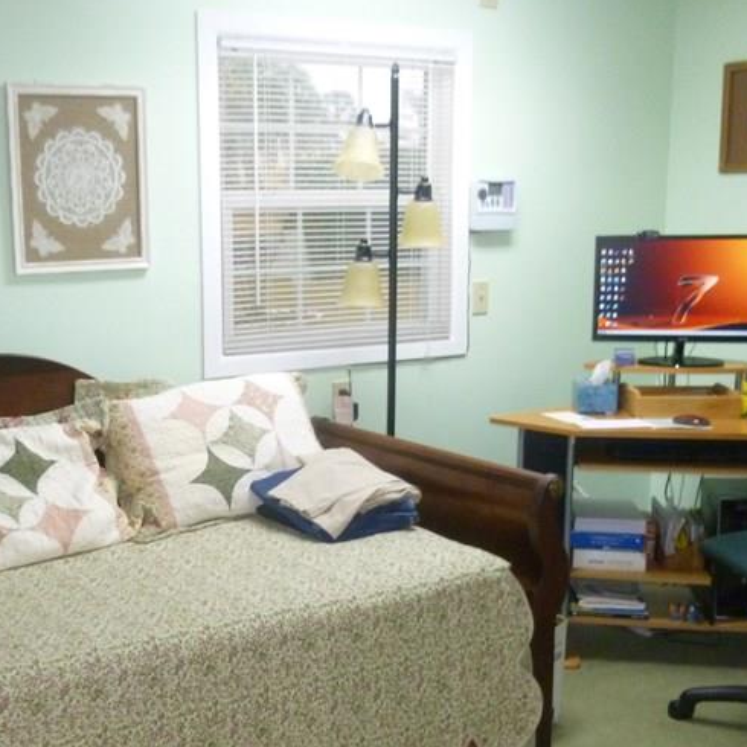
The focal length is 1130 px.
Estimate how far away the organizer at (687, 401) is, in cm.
382.9
